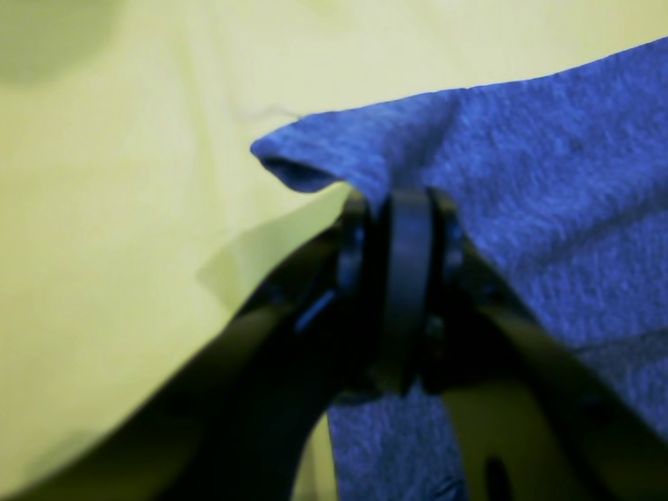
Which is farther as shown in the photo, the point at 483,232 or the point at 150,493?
the point at 483,232

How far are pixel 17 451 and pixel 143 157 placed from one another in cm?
12.2

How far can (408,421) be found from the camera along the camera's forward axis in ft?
0.642

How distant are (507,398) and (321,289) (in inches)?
1.53

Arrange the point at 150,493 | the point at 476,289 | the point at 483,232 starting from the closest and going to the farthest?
1. the point at 150,493
2. the point at 476,289
3. the point at 483,232

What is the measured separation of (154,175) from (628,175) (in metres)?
0.211

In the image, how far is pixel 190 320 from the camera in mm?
204

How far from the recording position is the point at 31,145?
212 millimetres

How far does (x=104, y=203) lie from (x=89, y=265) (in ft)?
0.084

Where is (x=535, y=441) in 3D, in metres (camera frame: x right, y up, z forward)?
(0.027, -0.026, 0.062)

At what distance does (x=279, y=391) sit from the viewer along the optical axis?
7.7 cm

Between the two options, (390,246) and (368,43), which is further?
(368,43)

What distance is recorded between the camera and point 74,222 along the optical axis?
0.208m

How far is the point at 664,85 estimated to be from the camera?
22.1 cm

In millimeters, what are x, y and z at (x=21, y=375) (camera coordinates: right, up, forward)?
(-118, -48, 198)

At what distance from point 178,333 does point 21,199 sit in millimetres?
82

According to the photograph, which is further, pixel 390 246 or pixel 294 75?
pixel 294 75

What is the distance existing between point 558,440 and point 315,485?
0.161 m

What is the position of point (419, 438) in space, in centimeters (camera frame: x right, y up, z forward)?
(3.6, -7.8, 19.5)

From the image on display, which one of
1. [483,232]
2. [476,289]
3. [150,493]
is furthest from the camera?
[483,232]

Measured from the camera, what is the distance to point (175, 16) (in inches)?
8.88

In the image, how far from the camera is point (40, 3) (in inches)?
8.75

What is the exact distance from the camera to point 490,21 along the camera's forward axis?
23.7 centimetres
